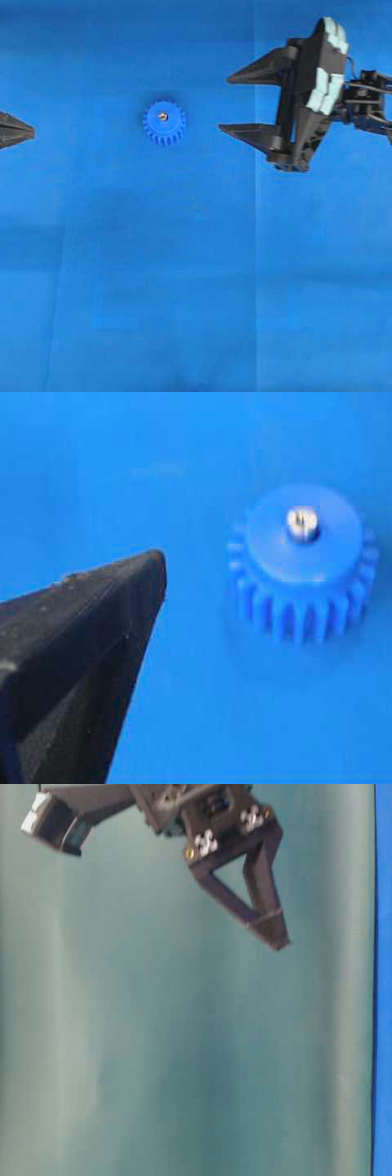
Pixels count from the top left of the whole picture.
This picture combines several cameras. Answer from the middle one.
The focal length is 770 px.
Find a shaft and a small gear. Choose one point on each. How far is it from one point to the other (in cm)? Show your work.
Shaft: pixel (301, 521), depth ~ 30.9 cm
Small gear: pixel (301, 564), depth ~ 30.5 cm
Offset across the image ~ 1.7 cm
Depth offset = 30.9 - 30.5 = 0.4 cm
Total distance = sqrt(offset across the image**2 + depth offset**2) = sqrt(1.7**2 + 0.4**2) = 1.7 cm
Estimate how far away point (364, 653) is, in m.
0.332
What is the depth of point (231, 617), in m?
0.340
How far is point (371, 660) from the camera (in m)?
0.330
